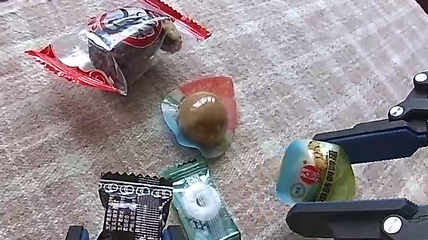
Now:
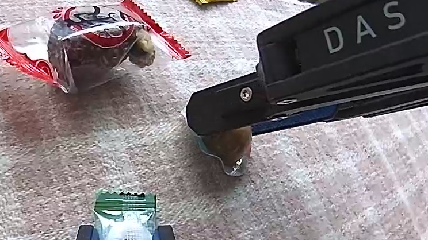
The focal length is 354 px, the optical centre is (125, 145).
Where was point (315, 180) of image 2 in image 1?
[332, 118]
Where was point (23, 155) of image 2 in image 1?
[97, 153]
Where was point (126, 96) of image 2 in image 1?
[165, 80]
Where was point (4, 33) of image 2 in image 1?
[49, 50]
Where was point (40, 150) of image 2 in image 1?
[110, 145]
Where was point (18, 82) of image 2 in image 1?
[70, 90]
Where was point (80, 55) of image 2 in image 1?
[126, 60]
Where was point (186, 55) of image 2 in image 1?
[207, 35]
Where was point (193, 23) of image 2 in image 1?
out of view
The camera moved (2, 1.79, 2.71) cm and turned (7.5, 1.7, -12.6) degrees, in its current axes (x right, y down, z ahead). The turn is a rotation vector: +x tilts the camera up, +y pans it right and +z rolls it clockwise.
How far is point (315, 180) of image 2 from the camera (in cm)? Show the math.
Same point in image 1: (332, 118)
Lens distortion: too large to triangulate
Depth ≈ 17.3 cm
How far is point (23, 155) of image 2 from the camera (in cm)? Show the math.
Same point in image 1: (97, 153)
Lens distortion: small
Without the rotation = (97, 153) rotated by (-7.5, -1.7, 12.6) degrees = (80, 192)
Parallax in x = 80 − 23 = 57 px
Pixels from centre = 80 − 125 = -45 px
Depth = (focal length × move right − pixels from centre × move ahead) ÷ parallax = (354 × 2 − (-45) × 2.71) ÷ 57 = (708 − (-121.95)) ÷ 57 = 829.95 ÷ 57 = 14.6 cm
